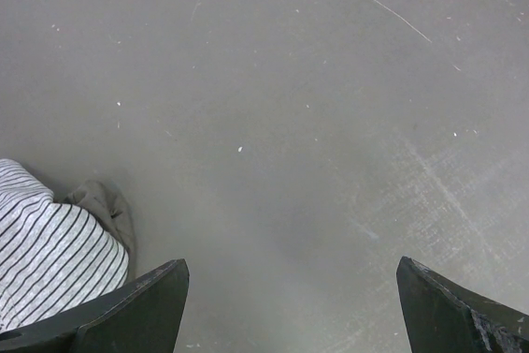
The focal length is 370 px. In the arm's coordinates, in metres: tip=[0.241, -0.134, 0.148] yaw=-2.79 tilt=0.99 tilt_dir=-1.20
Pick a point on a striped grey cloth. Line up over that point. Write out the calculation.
Striped grey cloth: pixel (51, 258)
Spot straight below the gripper: (298, 267)
Offset right in the picture ≈ -0.161 m
Offset up in the picture ≈ 0.006 m
Picture right, in the arm's axes = (cos(yaw), sin(yaw)) = (cos(-2.79), sin(-2.79)) = (-0.939, -0.344)
Picture up, in the arm's axes = (-sin(yaw), cos(yaw)) = (0.344, -0.939)
Move = offset right × picture right + offset up × picture up = -0.161 × (-0.939, -0.344) + 0.006 × (0.344, -0.939) = (0.153, 0.050) m
Target = tip + move = (0.241, -0.134) + (0.153, 0.050) = (0.394, -0.084) m
Distance to move = √(0.153² + 0.050²) = 0.161 m
Lined up before the move (within 0.02 m)? 0.161 ≥ 0.02, so no
